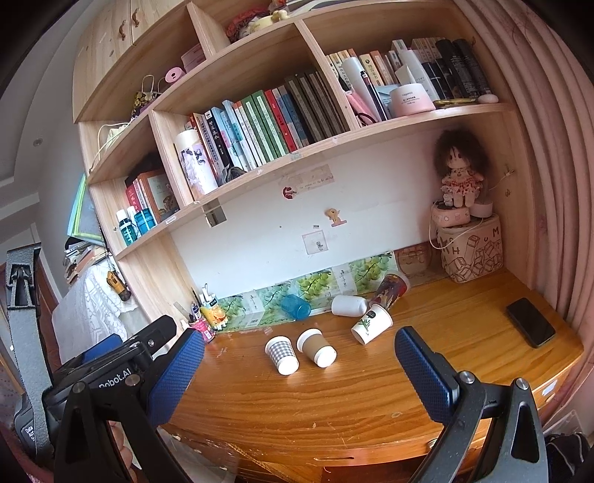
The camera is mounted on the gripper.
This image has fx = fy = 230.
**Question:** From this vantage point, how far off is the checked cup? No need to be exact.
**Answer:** Approximately 51 centimetres

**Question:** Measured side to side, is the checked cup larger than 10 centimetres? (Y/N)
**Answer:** N

